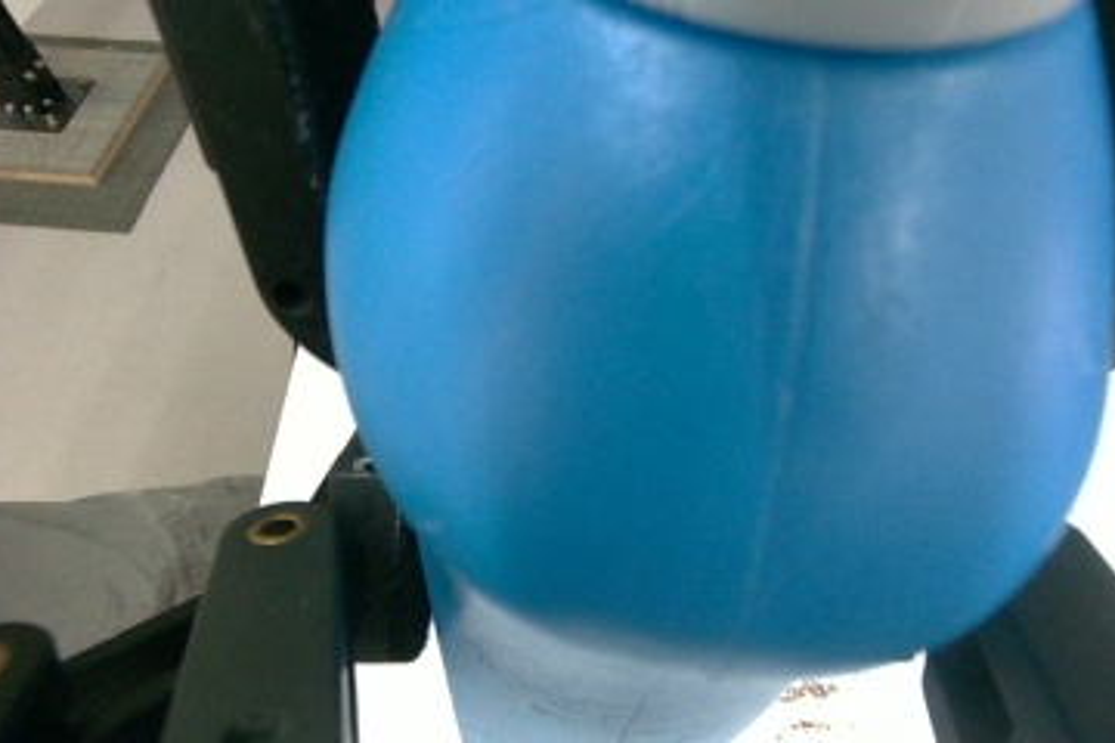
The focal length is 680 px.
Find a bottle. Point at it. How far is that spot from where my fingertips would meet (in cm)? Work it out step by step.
Where the fingertips would meet: at (597, 410), depth ≈ 11.2 cm
Bottle: at (726, 252), depth ≈ 4.5 cm
Forward = object depth − fingertip depth = 4.5 − 11.2 = -6.7 cm
Right of the fingertips ≈ 0.3 cm
Down from the fingertips ≈ -1.4 cm
Total distance = √(forward² + right² + down²) = √((-6.7)² + 0.3² + (-1.4)²) = 6.9 cm
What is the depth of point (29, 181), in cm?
136.6
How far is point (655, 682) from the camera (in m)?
0.062
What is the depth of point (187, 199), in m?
1.349
